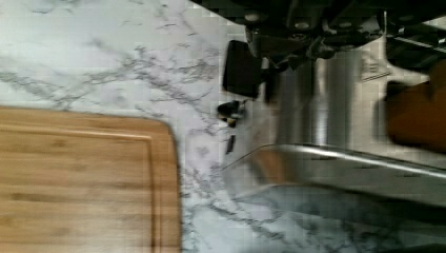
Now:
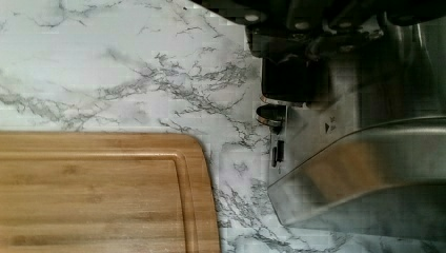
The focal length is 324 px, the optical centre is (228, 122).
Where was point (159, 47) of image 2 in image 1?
[139, 40]
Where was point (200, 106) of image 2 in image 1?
[172, 96]
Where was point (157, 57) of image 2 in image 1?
[137, 49]
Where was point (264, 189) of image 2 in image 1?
[220, 169]
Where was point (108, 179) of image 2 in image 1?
[91, 154]
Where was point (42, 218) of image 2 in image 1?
[35, 182]
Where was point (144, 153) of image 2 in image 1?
[122, 134]
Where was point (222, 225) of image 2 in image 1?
[183, 195]
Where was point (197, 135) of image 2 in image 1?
[168, 121]
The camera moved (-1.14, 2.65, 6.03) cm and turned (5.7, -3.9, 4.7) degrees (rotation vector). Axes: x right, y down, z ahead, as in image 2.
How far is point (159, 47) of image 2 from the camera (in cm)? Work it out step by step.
In image 1: (139, 40)
Lens distortion: small
With the camera's turn undone = (139, 40) rotated by (-5.7, 3.9, -4.7) degrees = (159, 81)
Shift in y = 81 - 47 = 34 px
Pixels from centre = 81 - 122 = -41 px
Depth = (focal length * move down - pixels from centre * move ahead) / shift = (324 * 2.65 - (-41) * 6.03) / 34 = (858.6 - (-247.23)) / 34 = 1105.83 / 34 = 32.5 cm
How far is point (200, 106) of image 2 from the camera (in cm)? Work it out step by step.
In image 1: (172, 96)
Lens distortion: small
With the camera's turn undone = (172, 96) rotated by (-5.7, 3.9, -4.7) degrees = (194, 132)
Shift in y = 132 - 106 = 26 px
Pixels from centre = 132 - 122 = 10 px
Depth = (focal length * move down - pixels from centre * move ahead) / shift = (324 * 2.65 - 10 * 6.03) / 26 = (858.6 - 60.3) / 26 = 798.3 / 26 = 30.7 cm
